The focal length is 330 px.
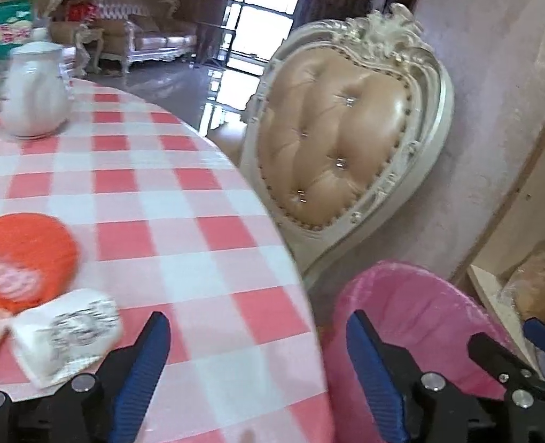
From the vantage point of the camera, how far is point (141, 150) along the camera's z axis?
0.457 m

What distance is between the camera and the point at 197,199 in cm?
39.6

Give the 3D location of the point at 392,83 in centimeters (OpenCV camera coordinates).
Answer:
(22.6, -26.0, 55.1)

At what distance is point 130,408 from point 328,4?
523.0 centimetres

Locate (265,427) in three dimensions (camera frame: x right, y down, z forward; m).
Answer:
(-0.004, 0.143, 0.197)

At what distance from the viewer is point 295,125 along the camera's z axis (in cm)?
68.9

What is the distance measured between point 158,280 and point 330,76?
21.37 inches

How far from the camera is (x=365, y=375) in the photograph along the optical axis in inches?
3.73

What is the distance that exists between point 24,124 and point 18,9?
35.0cm

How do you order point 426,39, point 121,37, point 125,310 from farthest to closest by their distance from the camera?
point 121,37
point 426,39
point 125,310

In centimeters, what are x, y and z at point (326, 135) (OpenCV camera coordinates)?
(10.3, -16.3, 60.7)

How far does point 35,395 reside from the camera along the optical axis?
0.505ft

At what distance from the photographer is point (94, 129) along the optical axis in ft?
1.552

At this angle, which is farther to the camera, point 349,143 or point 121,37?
point 121,37

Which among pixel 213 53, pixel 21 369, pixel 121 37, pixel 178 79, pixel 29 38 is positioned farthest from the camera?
pixel 213 53

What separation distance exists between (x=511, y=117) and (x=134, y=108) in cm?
65.0

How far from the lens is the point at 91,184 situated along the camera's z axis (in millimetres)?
355

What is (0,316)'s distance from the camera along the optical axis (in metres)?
0.171

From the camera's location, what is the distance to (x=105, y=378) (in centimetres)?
7.4

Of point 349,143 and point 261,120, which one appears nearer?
point 349,143

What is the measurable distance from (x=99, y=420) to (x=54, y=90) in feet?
1.584

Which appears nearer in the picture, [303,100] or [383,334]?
[383,334]

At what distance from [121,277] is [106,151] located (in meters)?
0.249
